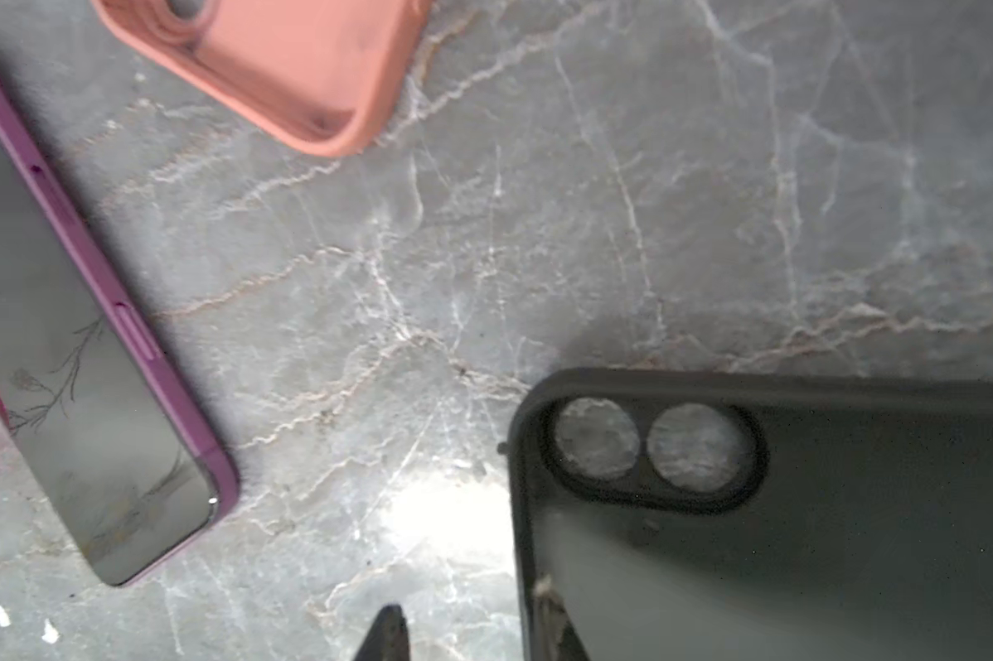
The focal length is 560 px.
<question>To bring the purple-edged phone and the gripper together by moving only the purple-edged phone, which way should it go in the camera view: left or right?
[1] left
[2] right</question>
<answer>2</answer>
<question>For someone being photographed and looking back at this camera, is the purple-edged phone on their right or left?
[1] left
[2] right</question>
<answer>2</answer>
